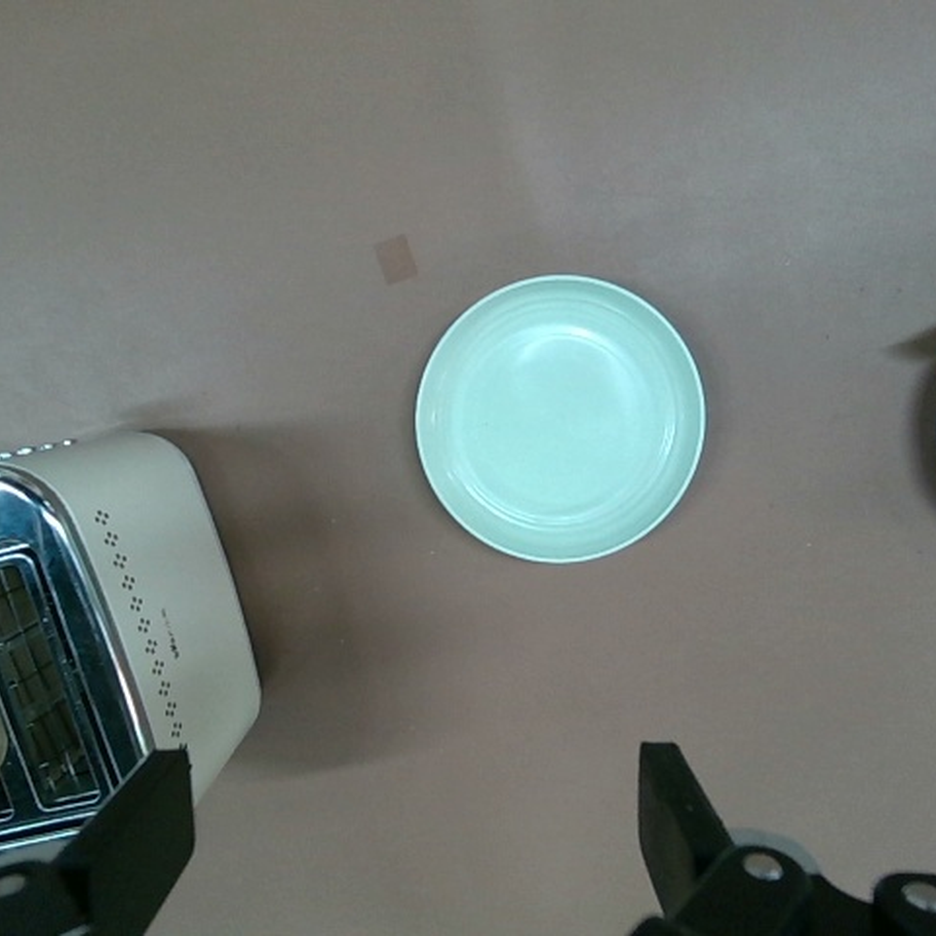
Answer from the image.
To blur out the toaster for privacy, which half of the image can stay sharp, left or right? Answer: right
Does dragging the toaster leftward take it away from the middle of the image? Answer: yes
